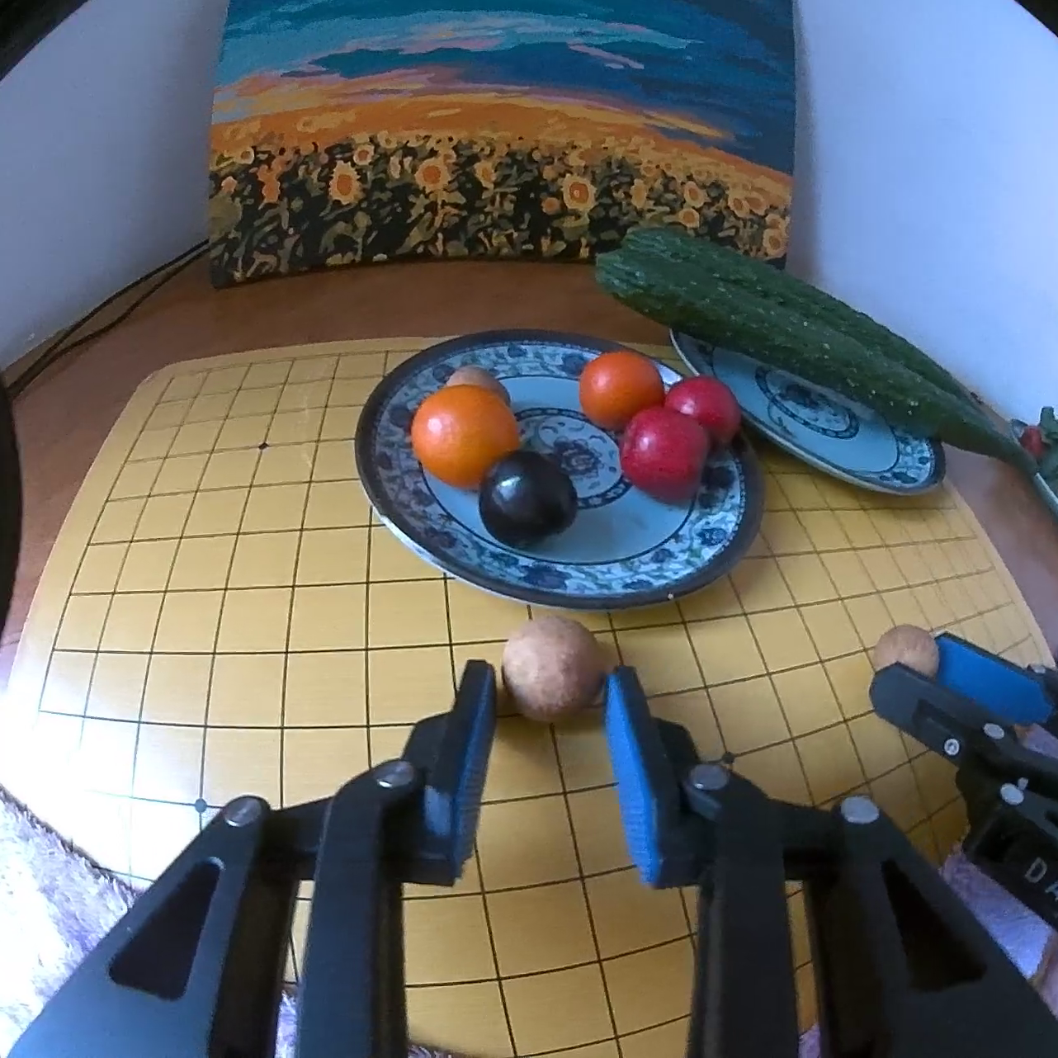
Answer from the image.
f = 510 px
### If a point cloud filter discards everything beyond a cutoff distance, which of the sunflower painting or the small round brown fruit at column 554, row 668 could survive while the other is cut?
the small round brown fruit

### Viewed in portrait after an anticlockwise quarter-turn, does the yellow grid board at column 229, row 631 lie toward the top or bottom?
bottom

### For the slowest grab of the yellow grid board at column 229, row 631, should the gripper parked at the right or left edge of the picture be used?
right

